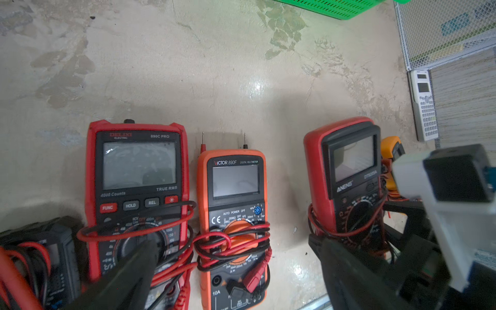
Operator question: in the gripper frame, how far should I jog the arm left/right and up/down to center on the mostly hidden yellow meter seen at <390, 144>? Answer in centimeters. 28.4 cm right / 5.0 cm down.
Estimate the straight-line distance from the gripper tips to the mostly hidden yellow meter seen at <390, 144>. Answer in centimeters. 37.1 cm.
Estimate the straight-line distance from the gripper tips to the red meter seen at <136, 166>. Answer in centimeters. 11.0 cm.
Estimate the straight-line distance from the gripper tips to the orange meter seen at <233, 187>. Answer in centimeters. 9.3 cm.
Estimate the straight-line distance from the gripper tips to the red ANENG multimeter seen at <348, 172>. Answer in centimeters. 15.1 cm.
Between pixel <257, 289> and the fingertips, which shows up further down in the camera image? Pixel <257, 289>.
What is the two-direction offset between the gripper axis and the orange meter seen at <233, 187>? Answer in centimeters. 0.7 cm left / 3.0 cm down.
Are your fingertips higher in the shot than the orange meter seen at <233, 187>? No.
